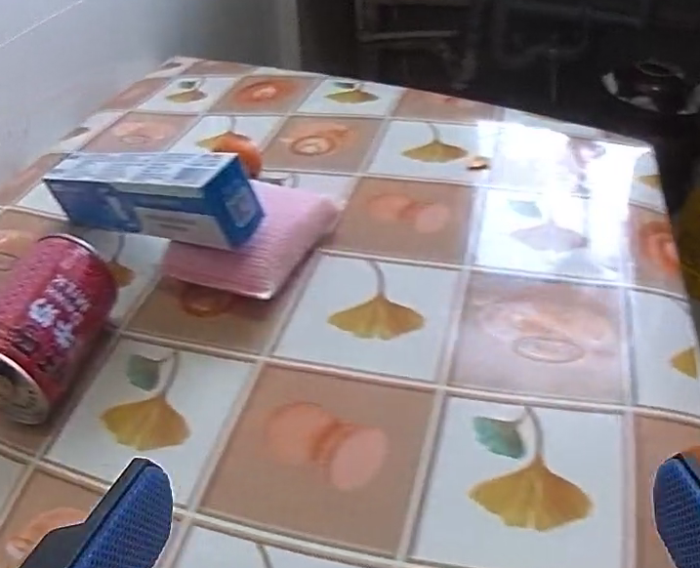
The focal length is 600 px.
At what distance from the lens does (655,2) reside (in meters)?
1.147

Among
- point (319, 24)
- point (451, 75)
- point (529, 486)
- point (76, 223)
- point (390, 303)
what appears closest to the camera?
point (529, 486)

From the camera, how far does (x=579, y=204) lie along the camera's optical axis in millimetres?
414

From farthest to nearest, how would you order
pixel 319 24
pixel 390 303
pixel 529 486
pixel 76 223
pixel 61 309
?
pixel 319 24 → pixel 76 223 → pixel 390 303 → pixel 61 309 → pixel 529 486

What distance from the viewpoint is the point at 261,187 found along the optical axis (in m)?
0.400

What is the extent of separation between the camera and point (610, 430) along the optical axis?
0.265m

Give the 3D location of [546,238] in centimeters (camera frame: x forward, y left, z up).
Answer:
(38.5, -13.0, 3.1)

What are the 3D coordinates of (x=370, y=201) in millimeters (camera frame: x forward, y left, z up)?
(435, -15, 60)

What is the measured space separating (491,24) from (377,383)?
1315 millimetres

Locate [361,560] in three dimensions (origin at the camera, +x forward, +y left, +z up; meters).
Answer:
(0.229, -0.003, -0.113)

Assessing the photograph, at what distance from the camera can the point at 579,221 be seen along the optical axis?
398 millimetres

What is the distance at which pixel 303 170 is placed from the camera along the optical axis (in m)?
0.477

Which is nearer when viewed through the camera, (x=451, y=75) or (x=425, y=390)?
(x=425, y=390)

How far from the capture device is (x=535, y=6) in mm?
1275

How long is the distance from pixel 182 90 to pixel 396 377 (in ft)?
1.581

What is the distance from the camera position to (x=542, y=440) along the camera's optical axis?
0.873 ft

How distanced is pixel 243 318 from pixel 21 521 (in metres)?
0.172

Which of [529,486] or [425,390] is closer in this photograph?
[529,486]

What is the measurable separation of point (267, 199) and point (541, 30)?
3.983ft

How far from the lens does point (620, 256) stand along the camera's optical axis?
366 mm

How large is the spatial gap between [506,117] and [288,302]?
29.3 cm

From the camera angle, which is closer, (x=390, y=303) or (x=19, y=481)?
(x=19, y=481)

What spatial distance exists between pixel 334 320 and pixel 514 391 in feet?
0.360
